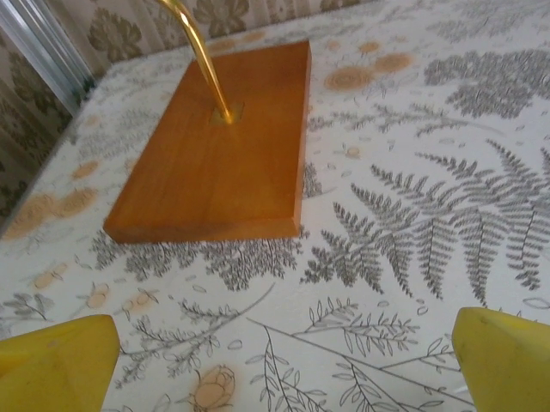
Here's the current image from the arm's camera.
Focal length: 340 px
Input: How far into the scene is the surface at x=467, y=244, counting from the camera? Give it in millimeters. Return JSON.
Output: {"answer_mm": 166}
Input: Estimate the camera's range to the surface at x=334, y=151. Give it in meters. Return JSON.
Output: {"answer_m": 0.23}
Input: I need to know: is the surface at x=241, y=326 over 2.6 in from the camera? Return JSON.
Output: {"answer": true}
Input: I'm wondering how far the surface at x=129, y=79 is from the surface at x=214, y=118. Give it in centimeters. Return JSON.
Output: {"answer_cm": 19}
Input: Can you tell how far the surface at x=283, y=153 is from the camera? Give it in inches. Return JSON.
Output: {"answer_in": 9}
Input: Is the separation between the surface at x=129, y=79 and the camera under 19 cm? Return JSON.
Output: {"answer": false}
